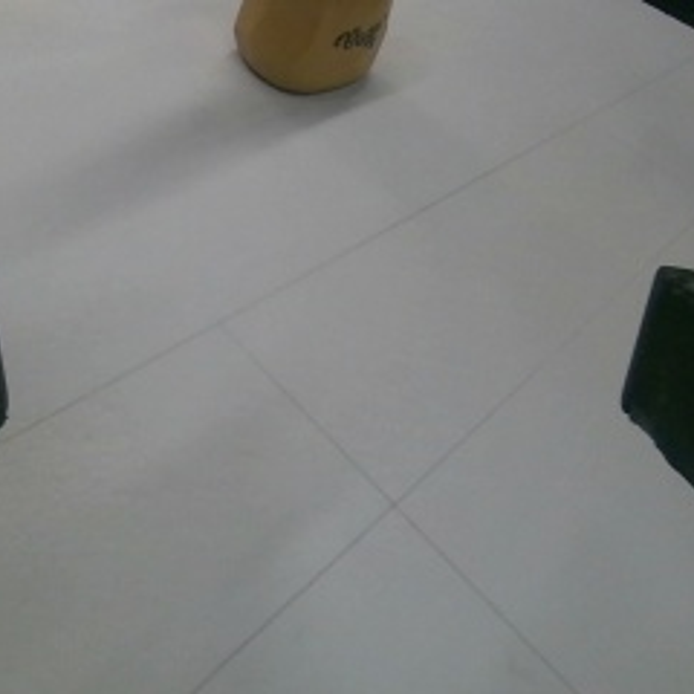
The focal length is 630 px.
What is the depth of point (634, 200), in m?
0.354
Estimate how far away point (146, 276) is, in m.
0.249
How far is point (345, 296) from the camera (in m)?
0.264
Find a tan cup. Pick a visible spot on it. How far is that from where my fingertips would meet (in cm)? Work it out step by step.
Where the fingertips would meet: at (302, 320), depth ~ 10.8 cm
Tan cup: at (307, 39), depth ~ 32.2 cm
Ahead = object depth - fingertip depth = 32.2 - 10.8 = 21.4 cm
Right of the fingertips ~ 1.2 cm
Down from the fingertips ~ -15.4 cm
Straight-line distance = sqrt(ahead**2 + right**2 + down**2) = sqrt(21.4**2 + 1.2**2 + (-15.4)**2) = 26.4 cm
